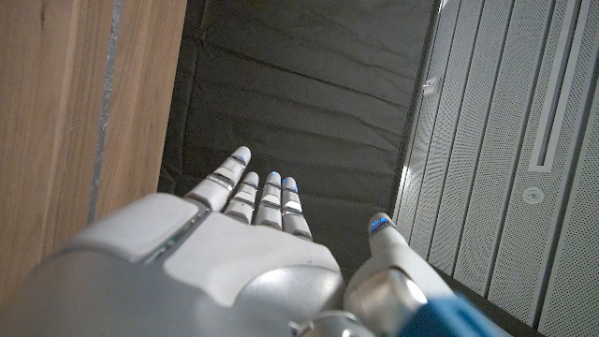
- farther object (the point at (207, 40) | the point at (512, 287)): The point at (512, 287).
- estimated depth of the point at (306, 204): 74.9 cm.
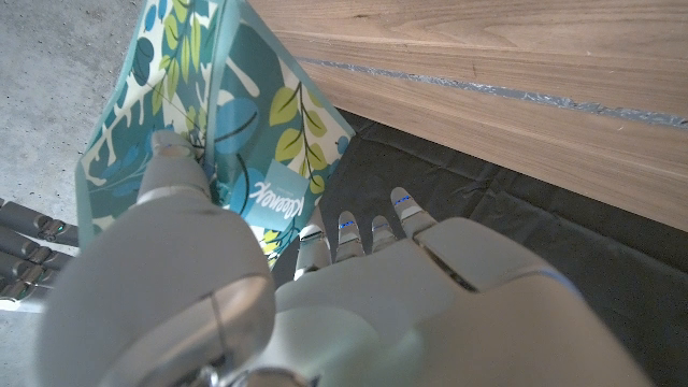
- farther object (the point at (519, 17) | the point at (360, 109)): The point at (360, 109).
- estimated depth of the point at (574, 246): 44.4 cm.
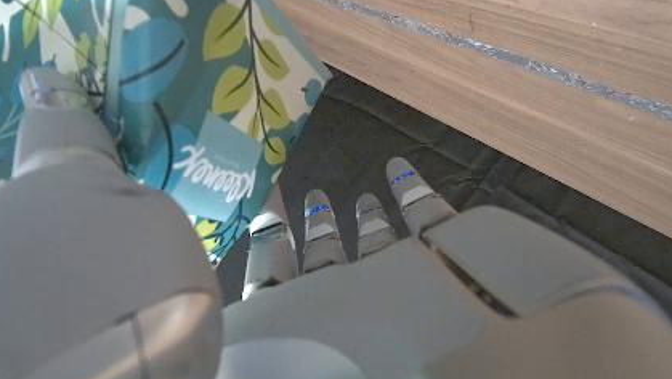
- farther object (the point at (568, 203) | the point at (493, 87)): The point at (568, 203).
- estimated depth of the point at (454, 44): 43.6 cm.
